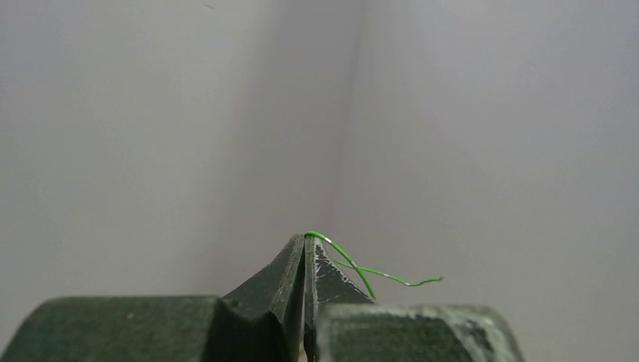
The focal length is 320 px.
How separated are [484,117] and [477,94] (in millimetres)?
35

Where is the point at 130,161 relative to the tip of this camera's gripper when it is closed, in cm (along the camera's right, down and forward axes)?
(-18.8, -4.8, 17.6)

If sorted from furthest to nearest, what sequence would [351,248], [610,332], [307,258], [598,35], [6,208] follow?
[351,248]
[610,332]
[598,35]
[6,208]
[307,258]

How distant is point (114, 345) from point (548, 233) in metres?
0.582

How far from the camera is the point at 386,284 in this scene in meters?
0.675

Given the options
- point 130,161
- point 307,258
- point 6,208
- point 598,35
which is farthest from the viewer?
point 598,35

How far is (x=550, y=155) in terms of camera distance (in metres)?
0.451

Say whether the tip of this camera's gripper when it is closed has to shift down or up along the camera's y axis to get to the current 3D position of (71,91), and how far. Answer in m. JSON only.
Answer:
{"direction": "up", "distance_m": 0.104}

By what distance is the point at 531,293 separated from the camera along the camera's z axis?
0.527 m

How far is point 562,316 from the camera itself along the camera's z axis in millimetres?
512

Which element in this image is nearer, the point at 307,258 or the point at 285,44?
the point at 307,258

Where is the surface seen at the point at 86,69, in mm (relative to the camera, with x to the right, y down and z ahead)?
(-207, -100, 278)

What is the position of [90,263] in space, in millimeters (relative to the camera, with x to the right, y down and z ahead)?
(-227, 77, 310)

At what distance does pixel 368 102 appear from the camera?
0.586 meters

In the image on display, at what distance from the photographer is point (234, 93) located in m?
0.406

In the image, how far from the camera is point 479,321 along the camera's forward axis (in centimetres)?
3.3

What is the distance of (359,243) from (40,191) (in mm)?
537

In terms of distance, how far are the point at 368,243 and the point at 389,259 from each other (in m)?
0.052

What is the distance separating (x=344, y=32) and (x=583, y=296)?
0.565m

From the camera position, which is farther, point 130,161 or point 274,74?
point 274,74

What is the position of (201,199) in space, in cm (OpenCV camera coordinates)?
(-15.1, 1.9, 39.7)

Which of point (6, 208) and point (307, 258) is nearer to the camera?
point (307, 258)

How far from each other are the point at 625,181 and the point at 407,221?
12.36 inches

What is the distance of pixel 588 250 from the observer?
1.519 feet

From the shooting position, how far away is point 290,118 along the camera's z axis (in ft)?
1.646

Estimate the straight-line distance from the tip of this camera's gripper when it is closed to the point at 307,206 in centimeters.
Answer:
46.1

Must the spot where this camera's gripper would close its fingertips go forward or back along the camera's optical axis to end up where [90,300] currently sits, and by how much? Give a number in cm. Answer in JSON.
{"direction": "back", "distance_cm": 11.6}
